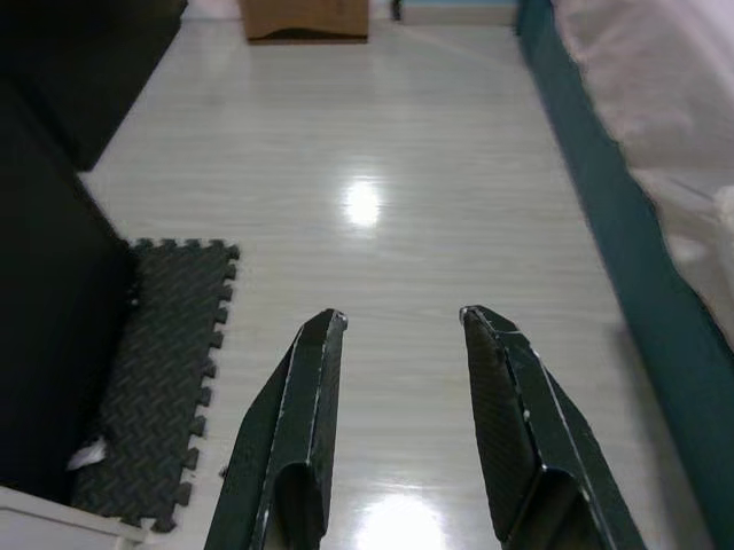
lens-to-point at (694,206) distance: 67.7 centimeters
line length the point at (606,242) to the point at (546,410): 104.3 centimeters
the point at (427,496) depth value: 73.2 centimeters
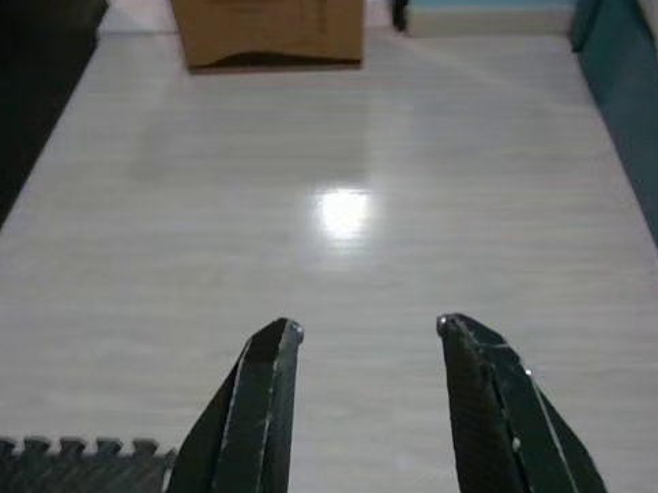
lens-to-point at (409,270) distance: 91.1 centimeters
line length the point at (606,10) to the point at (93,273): 109.7 centimeters
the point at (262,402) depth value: 8.0 centimeters
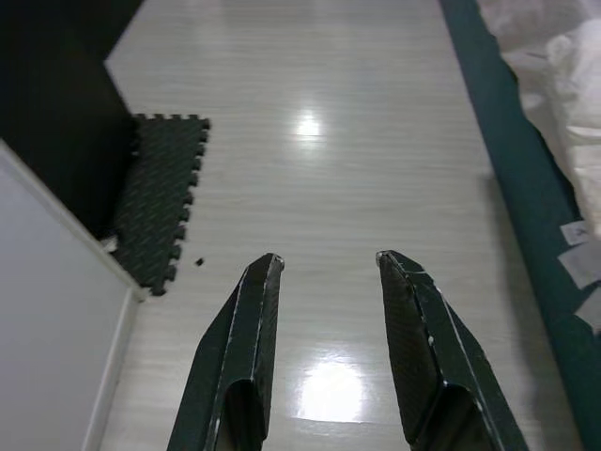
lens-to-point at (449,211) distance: 97.2 centimeters
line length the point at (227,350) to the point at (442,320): 4.3 centimeters
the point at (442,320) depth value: 7.7 centimeters
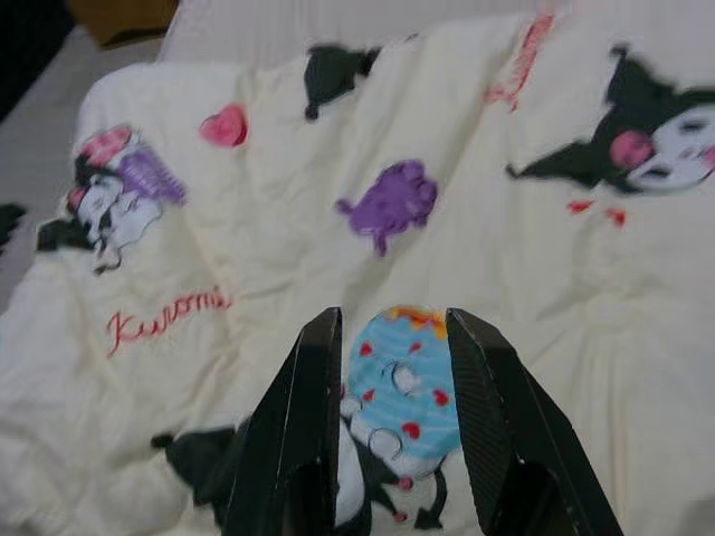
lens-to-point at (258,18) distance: 81.0 centimeters
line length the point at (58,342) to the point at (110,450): 16.1 centimeters
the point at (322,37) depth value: 71.6 centimeters
